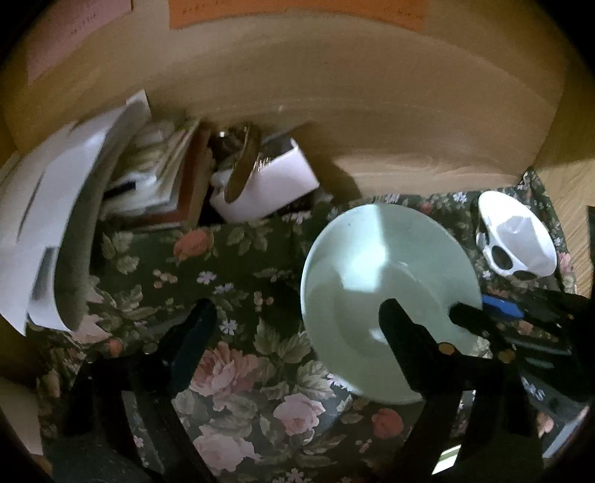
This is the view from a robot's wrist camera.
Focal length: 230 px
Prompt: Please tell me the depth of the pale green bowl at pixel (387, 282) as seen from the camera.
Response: 7.1 inches

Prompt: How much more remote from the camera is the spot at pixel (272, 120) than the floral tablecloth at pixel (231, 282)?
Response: 1.5 inches

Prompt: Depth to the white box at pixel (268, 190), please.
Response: 5.8 inches

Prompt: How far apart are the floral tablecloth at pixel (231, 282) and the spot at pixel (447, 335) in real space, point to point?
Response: 6.6 inches

